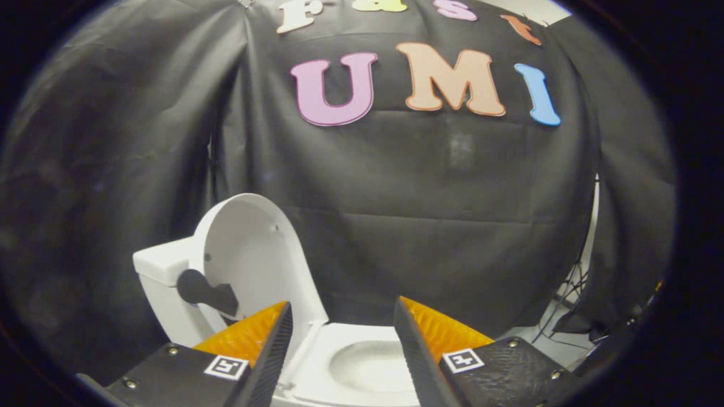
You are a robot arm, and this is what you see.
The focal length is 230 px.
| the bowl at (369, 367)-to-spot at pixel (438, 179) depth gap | 152 millimeters |
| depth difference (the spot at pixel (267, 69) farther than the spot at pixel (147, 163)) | 152 millimeters |
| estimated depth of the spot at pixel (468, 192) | 490 millimeters |
